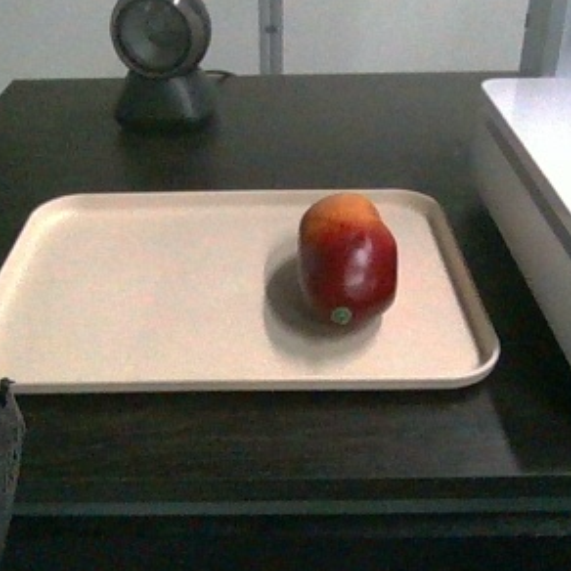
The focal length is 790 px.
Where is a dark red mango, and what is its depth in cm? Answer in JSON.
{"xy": [345, 257], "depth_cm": 44.1}
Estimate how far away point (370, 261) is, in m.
0.441
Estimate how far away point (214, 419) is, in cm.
40.2
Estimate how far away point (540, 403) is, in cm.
40.4
